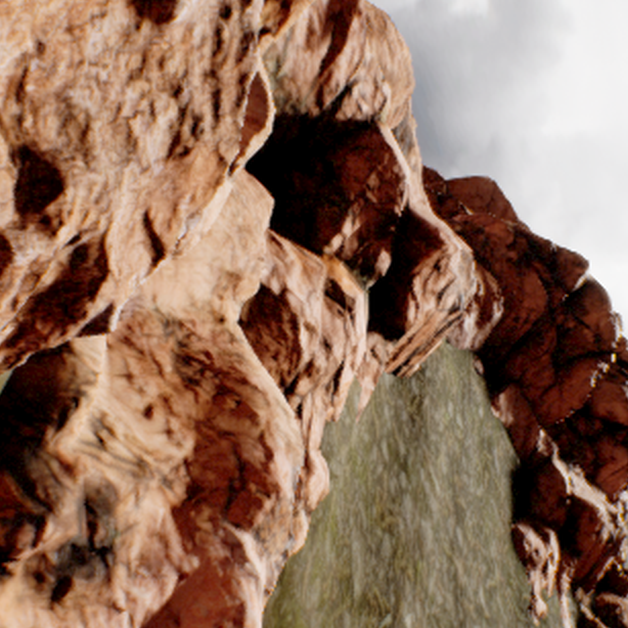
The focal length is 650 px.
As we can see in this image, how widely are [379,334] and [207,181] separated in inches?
663

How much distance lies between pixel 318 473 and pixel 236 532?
6932mm

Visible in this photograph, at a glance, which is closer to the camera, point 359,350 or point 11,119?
point 11,119

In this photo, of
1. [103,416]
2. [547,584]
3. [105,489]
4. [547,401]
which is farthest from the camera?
[547,401]

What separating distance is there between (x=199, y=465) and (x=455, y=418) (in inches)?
1028

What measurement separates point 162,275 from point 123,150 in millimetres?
6101

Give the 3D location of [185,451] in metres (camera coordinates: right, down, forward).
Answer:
(-2.40, 2.62, 12.53)

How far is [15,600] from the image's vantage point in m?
9.56

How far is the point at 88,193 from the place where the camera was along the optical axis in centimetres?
781

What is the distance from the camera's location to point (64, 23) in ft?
22.7

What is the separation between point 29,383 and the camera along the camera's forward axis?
33.9 ft

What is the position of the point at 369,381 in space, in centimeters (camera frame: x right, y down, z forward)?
(224, 268, 2550)

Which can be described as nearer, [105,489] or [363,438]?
[105,489]

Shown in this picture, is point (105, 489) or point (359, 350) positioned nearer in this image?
point (105, 489)

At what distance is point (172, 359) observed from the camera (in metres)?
13.6

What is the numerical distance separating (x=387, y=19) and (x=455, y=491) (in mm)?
22733

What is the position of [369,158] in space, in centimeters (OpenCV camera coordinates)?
(201, -539, 2309)

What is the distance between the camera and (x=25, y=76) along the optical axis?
22.5 ft

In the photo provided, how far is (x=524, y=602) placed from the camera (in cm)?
3908

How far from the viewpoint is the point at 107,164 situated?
7.95 m

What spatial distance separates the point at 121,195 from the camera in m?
8.32

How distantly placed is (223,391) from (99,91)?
7430 millimetres

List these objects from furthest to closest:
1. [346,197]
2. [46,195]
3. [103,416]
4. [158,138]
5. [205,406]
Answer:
[346,197], [205,406], [103,416], [158,138], [46,195]
